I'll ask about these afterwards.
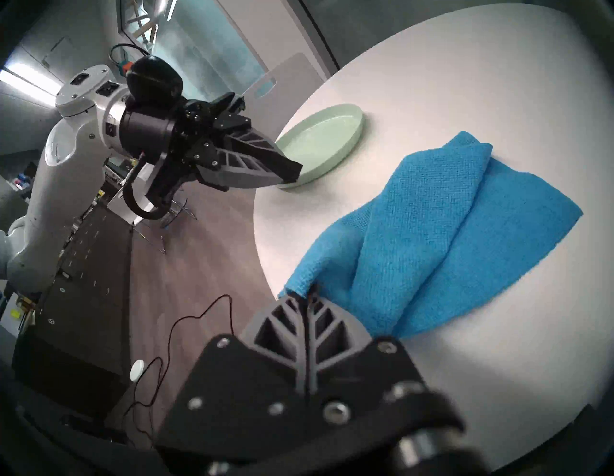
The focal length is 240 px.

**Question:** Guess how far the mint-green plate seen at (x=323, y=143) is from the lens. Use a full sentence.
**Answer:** The mint-green plate seen at (x=323, y=143) is at a depth of 36.5cm.

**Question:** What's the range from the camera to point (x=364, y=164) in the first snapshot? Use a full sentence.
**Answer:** Point (x=364, y=164) in the first snapshot has a depth from the camera of 28.0cm.

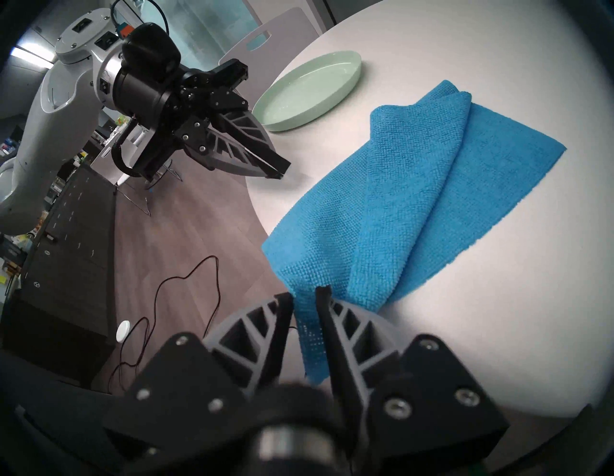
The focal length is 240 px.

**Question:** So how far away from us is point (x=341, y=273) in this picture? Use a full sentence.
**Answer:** Point (x=341, y=273) lies at roughly 14.2cm from the camera.

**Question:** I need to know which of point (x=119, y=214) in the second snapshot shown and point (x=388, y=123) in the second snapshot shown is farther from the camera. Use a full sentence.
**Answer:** In terms of distance to the camera, between point (x=119, y=214) in the second snapshot shown and point (x=388, y=123) in the second snapshot shown the larger belongs to point (x=119, y=214) in the second snapshot shown.

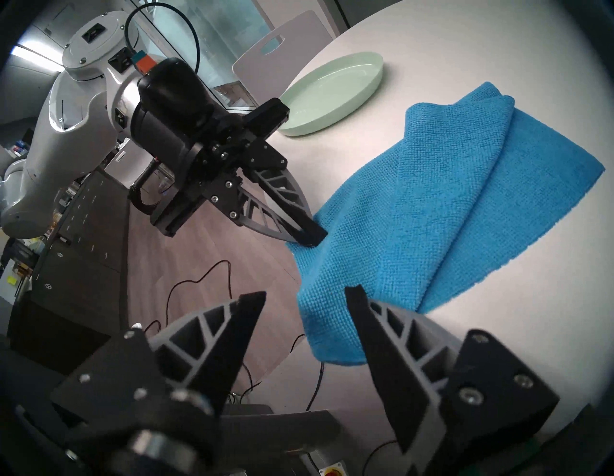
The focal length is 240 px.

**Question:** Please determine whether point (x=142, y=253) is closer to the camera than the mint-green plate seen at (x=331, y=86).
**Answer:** No.

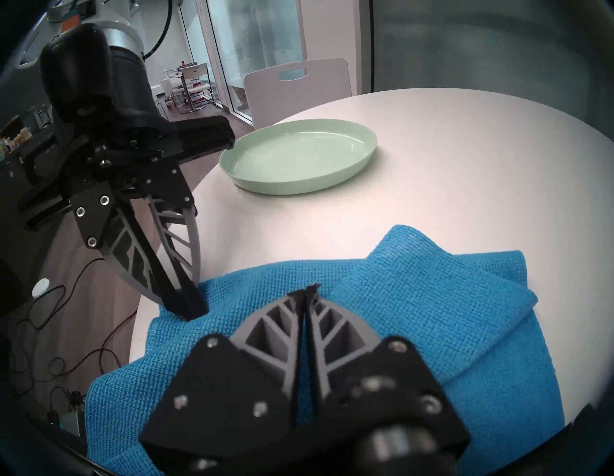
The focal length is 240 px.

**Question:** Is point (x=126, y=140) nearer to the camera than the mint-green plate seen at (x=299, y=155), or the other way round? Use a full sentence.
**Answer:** Weighing the mint-green plate seen at (x=299, y=155) against point (x=126, y=140) for camera distance, the nearer is point (x=126, y=140).

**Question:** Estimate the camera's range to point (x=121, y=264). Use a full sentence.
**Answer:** The picture puts point (x=121, y=264) at a depth of 12.1cm.

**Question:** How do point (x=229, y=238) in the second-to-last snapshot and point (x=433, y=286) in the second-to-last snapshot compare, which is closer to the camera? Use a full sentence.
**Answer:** Comparing point (x=229, y=238) in the second-to-last snapshot and point (x=433, y=286) in the second-to-last snapshot, the smaller distance from the camera belongs to point (x=433, y=286) in the second-to-last snapshot.

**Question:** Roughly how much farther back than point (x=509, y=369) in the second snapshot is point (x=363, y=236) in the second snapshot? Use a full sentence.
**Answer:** From the viewpoint, point (x=363, y=236) in the second snapshot is farther than point (x=509, y=369) in the second snapshot by approximately 6.6cm.

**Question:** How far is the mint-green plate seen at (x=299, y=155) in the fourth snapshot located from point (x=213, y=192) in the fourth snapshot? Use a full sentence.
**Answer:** The actual distance between the mint-green plate seen at (x=299, y=155) in the fourth snapshot and point (x=213, y=192) in the fourth snapshot is close to 11.5cm.

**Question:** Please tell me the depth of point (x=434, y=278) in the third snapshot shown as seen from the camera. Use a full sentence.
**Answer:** The depth of point (x=434, y=278) in the third snapshot shown is 13.3cm.

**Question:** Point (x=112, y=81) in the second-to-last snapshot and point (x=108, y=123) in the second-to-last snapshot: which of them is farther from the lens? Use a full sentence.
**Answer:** Checking point (x=112, y=81) in the second-to-last snapshot against point (x=108, y=123) in the second-to-last snapshot, the farther from the camera turns out to be point (x=108, y=123) in the second-to-last snapshot.

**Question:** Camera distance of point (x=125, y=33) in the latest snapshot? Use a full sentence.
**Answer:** The camera is separated from point (x=125, y=33) in the latest snapshot by 11.6cm.

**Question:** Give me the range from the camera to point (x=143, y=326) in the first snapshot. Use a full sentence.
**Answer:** From where the picture was taken, point (x=143, y=326) in the first snapshot is about 186.7cm away.

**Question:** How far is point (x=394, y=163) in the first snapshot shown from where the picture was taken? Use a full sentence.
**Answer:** The z-distance from the camera to point (x=394, y=163) in the first snapshot shown is 25.0cm.

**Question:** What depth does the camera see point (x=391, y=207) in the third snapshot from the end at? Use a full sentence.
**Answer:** From the lens, point (x=391, y=207) in the third snapshot from the end is about 15.5cm away.

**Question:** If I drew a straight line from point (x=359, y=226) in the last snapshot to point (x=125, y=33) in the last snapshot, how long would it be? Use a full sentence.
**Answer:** The segment joining point (x=359, y=226) in the last snapshot and point (x=125, y=33) in the last snapshot has a length of 21.8cm.

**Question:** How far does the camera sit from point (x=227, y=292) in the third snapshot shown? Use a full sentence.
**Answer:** The camera is separated from point (x=227, y=292) in the third snapshot shown by 135.9cm.

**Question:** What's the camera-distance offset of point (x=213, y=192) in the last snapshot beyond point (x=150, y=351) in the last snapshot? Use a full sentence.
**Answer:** The camera's distance to point (x=213, y=192) in the last snapshot is greater than its distance to point (x=150, y=351) in the last snapshot by 14.7cm.

